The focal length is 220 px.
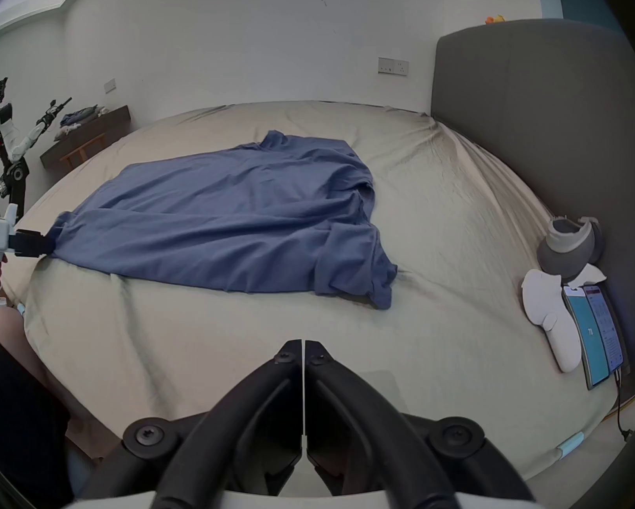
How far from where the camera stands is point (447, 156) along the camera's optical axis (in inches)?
19.14

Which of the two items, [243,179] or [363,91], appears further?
[363,91]

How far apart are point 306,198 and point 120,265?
26.1 cm

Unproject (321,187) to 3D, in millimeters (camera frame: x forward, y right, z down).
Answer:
(309, 6, -95)

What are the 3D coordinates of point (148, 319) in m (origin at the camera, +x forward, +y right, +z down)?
(0.170, -0.164, 0.066)

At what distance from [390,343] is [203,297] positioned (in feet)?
0.57

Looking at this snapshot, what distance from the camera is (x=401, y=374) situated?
0.484ft

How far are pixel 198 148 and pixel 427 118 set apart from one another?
1.06m

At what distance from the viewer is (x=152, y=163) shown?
1.558ft

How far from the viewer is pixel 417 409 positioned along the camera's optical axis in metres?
0.13

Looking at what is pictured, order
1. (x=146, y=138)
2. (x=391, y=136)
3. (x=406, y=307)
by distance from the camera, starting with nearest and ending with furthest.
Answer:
(x=406, y=307), (x=391, y=136), (x=146, y=138)

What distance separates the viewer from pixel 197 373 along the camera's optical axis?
143 millimetres

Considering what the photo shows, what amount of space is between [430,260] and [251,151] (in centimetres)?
42.5

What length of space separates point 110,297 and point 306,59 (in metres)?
1.39

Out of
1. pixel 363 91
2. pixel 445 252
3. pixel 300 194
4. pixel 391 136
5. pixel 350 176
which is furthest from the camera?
pixel 363 91

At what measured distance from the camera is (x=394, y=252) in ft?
0.77

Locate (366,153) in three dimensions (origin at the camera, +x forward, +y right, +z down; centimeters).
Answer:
(45.5, 11.0, -22.4)

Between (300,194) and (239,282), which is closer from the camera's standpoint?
(239,282)

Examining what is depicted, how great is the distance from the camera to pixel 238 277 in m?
0.20

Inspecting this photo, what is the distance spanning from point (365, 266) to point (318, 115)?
2.654 feet

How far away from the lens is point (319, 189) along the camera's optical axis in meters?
0.30

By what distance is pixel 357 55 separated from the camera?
892mm
